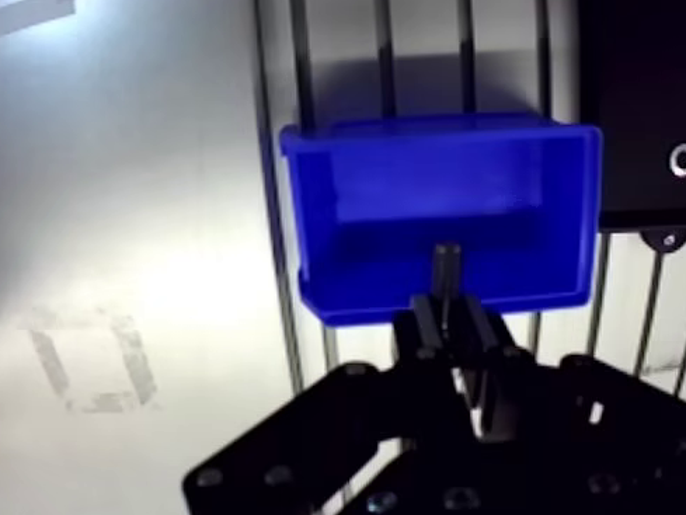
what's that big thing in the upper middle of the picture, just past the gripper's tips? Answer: it's an empty blue plastic bin.
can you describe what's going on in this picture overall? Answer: a dark gripper reaches up from the bottom of the frame toward an empty blue bin. the bin sits on a pale surface with dark parallel lines, next to a shiny, light-coloured panel on the left. part of a black object shows at the right edge.
If I drew a straight line from the blue bin @ 442,218 to the taped square @ 91,361, how long would it be? Answer in a sentence. Answer: The distance from the blue bin @ 442,218 to the taped square @ 91,361 is 0.281 meters.
Pixel 404,110 to the point @ 662,104, how far? Tell me briefly. Answer: The distance from pixel 404,110 to the point @ 662,104 is 0.179 meters.
how far away is pixel 333,247 from the camera in this shot
Tell me briefly. Answer: The distance from the camera to pixel 333,247 is 0.341 meters.
please estimate depth for the blue bin @ 442,218
Answer in a sentence. Answer: The image puts the blue bin @ 442,218 at a depth of 0.342 meters.
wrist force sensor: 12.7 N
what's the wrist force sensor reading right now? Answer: the wrist force sensor reads 12.7 N.
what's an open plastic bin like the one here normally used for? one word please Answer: storage
